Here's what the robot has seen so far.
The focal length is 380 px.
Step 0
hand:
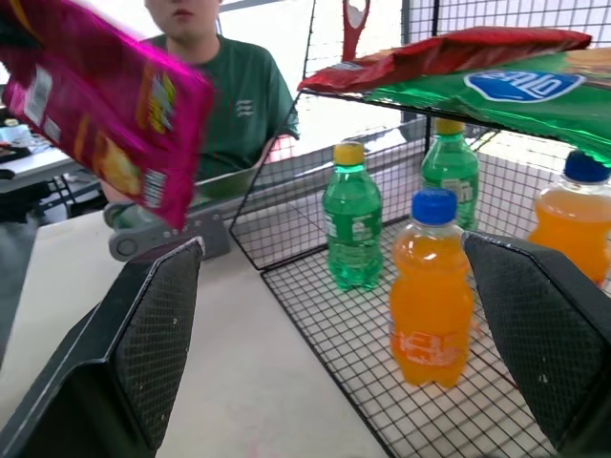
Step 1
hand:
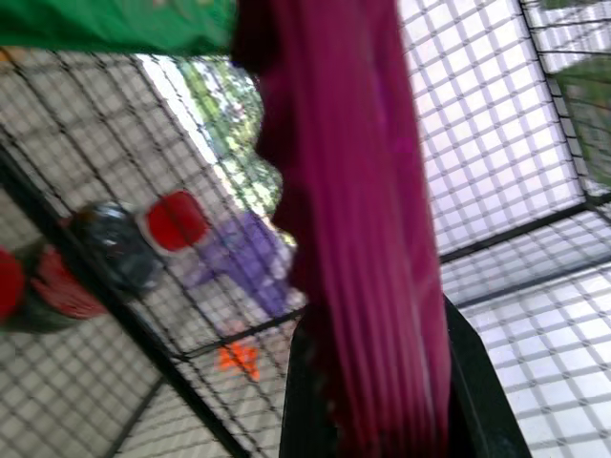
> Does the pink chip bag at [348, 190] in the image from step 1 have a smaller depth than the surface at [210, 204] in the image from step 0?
Yes
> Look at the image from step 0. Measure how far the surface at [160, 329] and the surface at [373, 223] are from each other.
31.9 centimetres
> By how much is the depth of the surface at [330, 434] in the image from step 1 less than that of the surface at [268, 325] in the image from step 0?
33.0 centimetres
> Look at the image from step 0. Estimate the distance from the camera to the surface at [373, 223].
37.3 centimetres
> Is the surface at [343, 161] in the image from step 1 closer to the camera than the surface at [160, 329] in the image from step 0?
Yes
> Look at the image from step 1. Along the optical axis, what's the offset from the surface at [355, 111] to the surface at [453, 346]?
2.4 centimetres
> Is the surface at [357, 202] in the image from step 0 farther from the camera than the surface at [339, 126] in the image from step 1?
Yes
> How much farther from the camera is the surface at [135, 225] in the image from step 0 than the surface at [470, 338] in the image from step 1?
39.1 centimetres
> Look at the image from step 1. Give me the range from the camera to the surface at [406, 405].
5.3 centimetres
